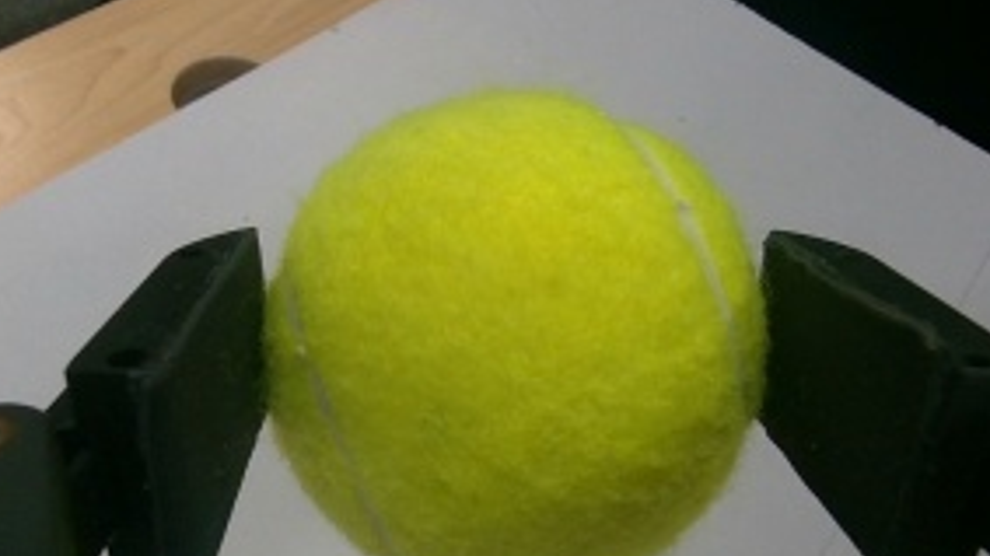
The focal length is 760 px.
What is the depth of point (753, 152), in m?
0.36
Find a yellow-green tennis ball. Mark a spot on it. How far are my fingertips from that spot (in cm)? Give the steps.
Where the fingertips would meet: at (494, 316), depth ≈ 10.8 cm
Yellow-green tennis ball: at (515, 323), depth ≈ 6.9 cm
Forward = object depth - fingertip depth = 6.9 - 10.8 = -3.9 cm
Right of the fingertips ≈ 0.0 cm
Down from the fingertips ≈ 0.2 cm
Straight-line distance = √(forward² + right² + down²) = √((-3.9)² + 0.0² + 0.2²) = 3.9 cm
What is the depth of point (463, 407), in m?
0.07
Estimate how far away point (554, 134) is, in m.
0.07
